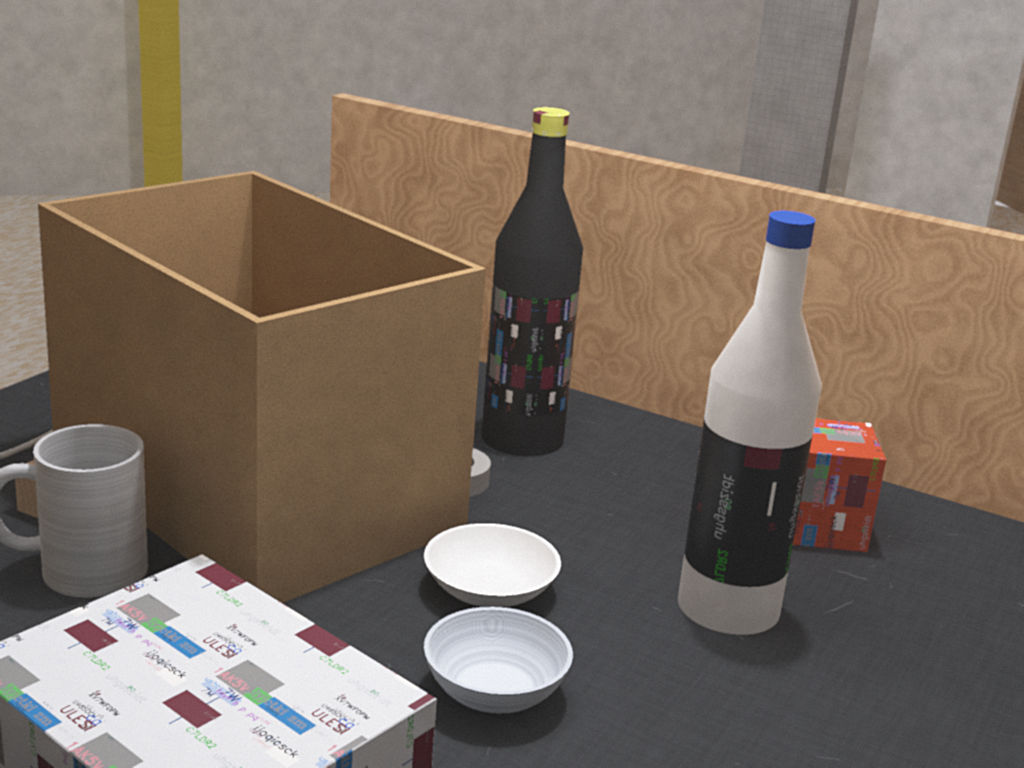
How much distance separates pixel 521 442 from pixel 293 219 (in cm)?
27.8

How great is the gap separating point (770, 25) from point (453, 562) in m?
1.90

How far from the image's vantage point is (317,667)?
32.25 inches

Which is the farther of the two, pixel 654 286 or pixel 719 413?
pixel 654 286

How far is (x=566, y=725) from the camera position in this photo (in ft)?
2.88

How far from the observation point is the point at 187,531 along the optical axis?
3.327 ft

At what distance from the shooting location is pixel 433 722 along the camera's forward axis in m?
0.81

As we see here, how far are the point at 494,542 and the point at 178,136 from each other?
10.815 feet

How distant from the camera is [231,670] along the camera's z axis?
2.658ft

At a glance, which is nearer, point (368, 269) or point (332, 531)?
point (332, 531)

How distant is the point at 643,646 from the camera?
0.96m

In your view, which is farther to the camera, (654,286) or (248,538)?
(654,286)

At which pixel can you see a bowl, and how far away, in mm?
[492,564], 1041 mm

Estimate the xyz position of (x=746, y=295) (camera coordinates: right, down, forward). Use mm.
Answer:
(245, -92, 1431)

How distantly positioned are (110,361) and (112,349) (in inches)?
0.47

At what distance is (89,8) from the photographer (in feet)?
13.75

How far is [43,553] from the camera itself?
3.186 feet

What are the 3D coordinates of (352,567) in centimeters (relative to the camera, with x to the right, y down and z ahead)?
(-11.9, 13.6, 101.9)
